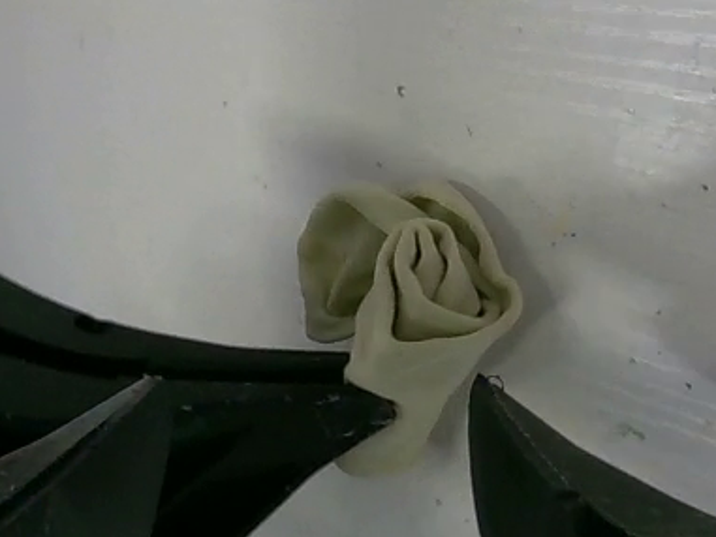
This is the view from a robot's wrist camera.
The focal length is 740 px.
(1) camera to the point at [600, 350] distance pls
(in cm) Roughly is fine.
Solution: 17 cm
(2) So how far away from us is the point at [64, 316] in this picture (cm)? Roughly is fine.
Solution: 19 cm
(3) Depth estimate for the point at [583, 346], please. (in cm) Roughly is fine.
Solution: 18 cm
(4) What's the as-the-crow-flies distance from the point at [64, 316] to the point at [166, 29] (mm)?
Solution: 138 mm
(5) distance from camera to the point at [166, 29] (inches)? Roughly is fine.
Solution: 11 in
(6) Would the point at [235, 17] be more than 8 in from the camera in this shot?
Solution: yes
